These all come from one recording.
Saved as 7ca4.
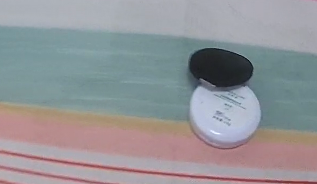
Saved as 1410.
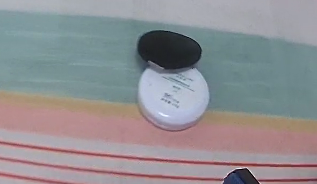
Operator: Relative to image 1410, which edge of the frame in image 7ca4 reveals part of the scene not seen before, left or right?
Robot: left
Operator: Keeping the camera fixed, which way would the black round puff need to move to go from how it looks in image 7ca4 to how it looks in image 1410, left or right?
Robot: left
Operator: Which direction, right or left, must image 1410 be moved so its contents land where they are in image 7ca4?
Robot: right
